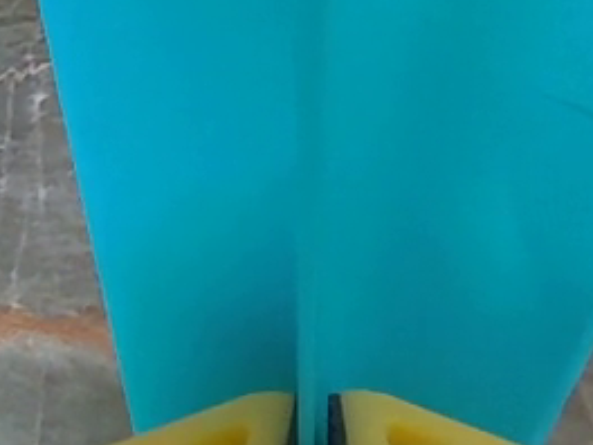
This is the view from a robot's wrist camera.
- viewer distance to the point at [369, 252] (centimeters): 9.8
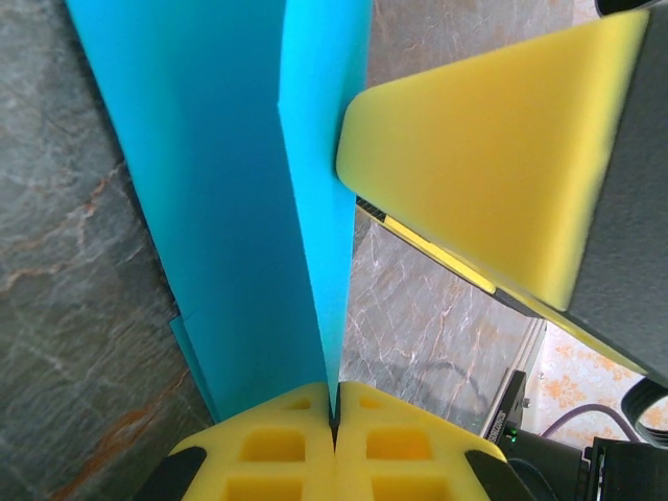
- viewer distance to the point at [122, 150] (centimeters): 6.1
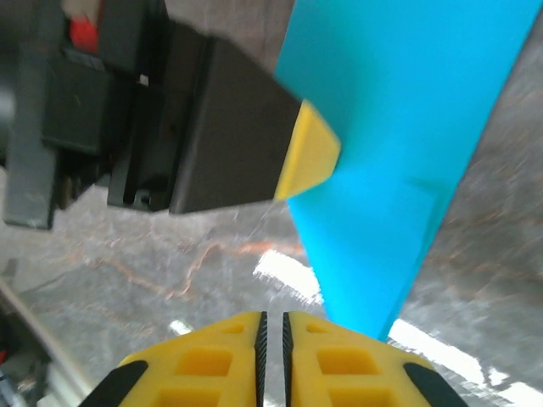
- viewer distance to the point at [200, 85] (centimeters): 10.1
